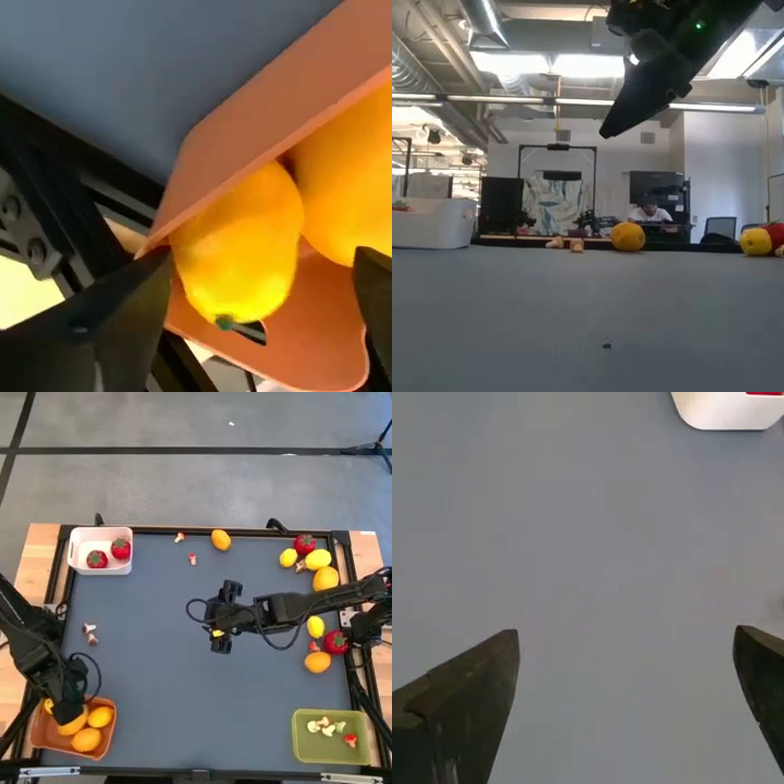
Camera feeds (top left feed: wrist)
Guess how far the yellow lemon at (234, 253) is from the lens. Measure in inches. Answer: 4.2 inches.
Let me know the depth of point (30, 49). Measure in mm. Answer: 145 millimetres.
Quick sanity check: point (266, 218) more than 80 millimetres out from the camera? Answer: Yep.
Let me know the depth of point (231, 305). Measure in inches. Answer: 4.3 inches.
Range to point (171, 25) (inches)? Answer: 5.5 inches.
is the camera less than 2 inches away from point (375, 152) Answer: Nope.
